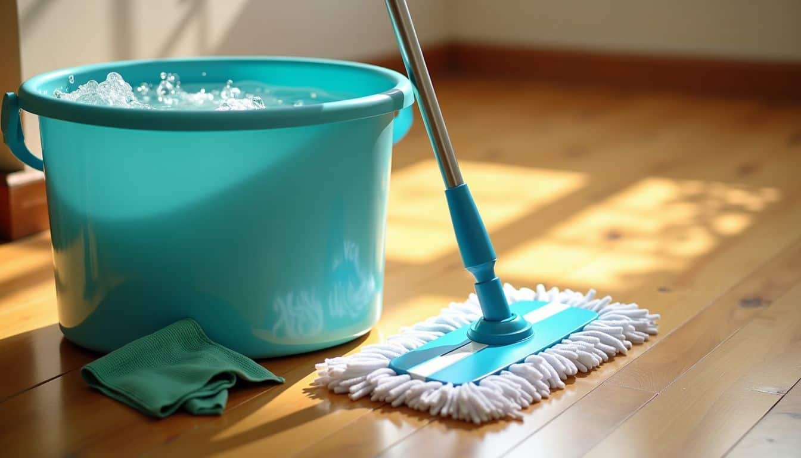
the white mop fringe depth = 1.27 metres
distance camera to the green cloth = 1.29 metres
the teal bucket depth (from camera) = 1.30 metres
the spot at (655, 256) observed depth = 1.65 metres
